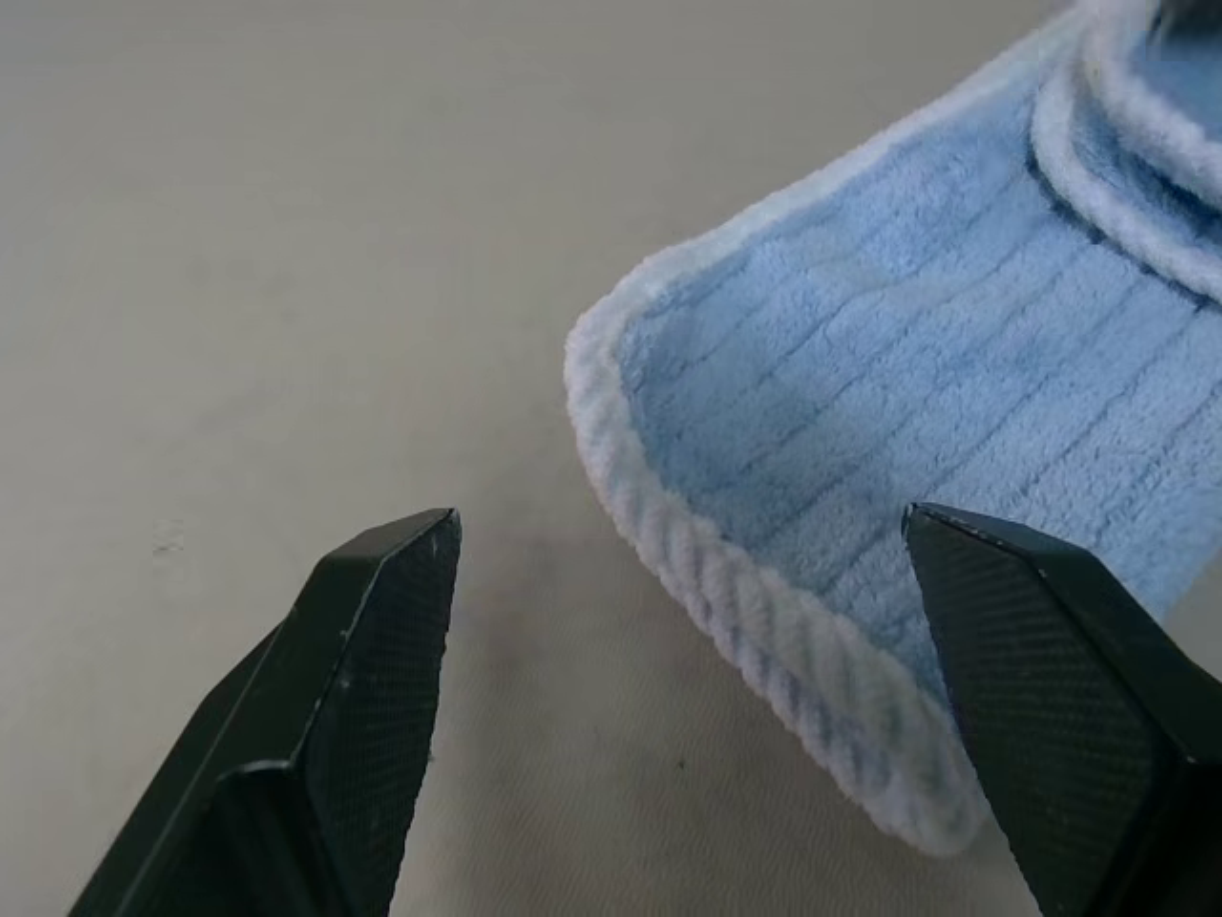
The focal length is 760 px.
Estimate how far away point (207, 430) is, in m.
0.147
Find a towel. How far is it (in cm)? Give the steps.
Location: (969, 319)
Edges: (809, 176), (1179, 596)
Apparent size = sqrt((1179 - 809)^2 + (596 - 176)^2) = 560 px
Actual size: about 10.3 cm
Distance from the camera = focal length * actual size / apparent size = 760 * 10.3 / 560 = 14.0 cm
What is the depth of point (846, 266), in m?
0.145
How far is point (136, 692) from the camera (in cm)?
12.2
